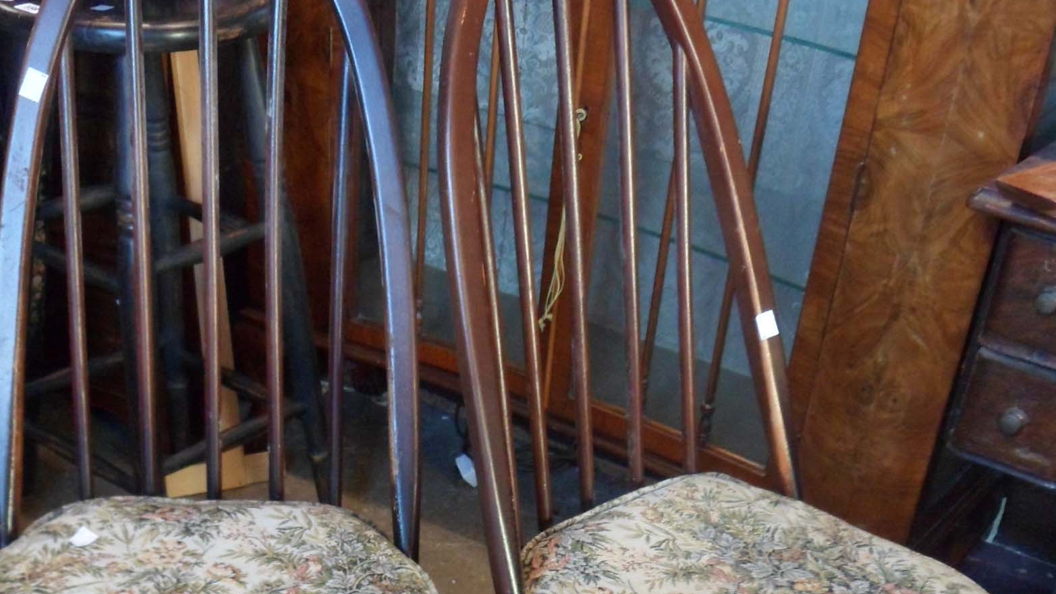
camera-to-stool leg @ (x=290, y=281) distance: 2.19 m
the chair hoop back @ (x=479, y=245) depth: 1.50 m
distance the chair hoop back @ (x=479, y=245) to the wooden chair @ (x=682, y=571): 0.31 m
distance from the stool leg @ (x=290, y=281) to the wooden stool @ (x=173, y=208): 0.15 m
